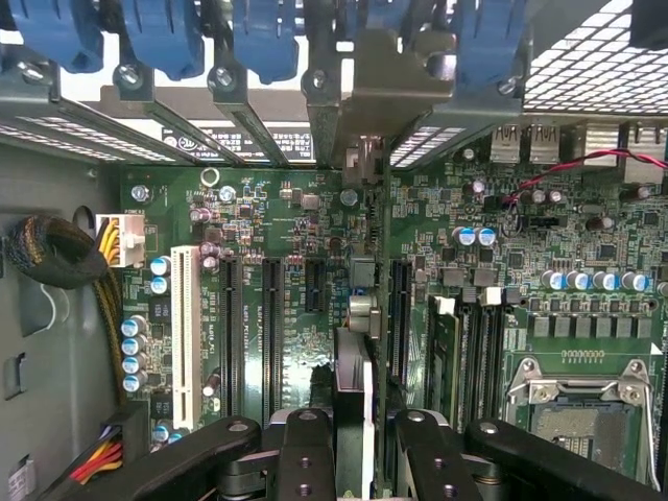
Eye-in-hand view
Query: From the camera, how far is the motherboard seen at x=281, y=225? (in inches) Digits only.
Result: 7.8
Query: From the camera, how far is the blue clips seen at x=266, y=42? (in inches) Digits only.
Result: 3.1
Query: From the camera, how far is the metal bracket seen at x=403, y=79? (in inches) Digits only.
Result: 3.3
Query: From the camera, how far is pixel x=577, y=357? (in inches) Digits only.
Result: 8.1
Query: From the camera, how far is pixel x=193, y=179? (in inches) Digits only.
Result: 7.7
Query: From the camera, how far is pixel x=492, y=72? (in inches) Digits only.
Result: 3.2
Query: What's the distance between the motherboard seen at x=281, y=225 and the blue clips seen at x=266, y=42? (in inches) Digits only.
Result: 4.9
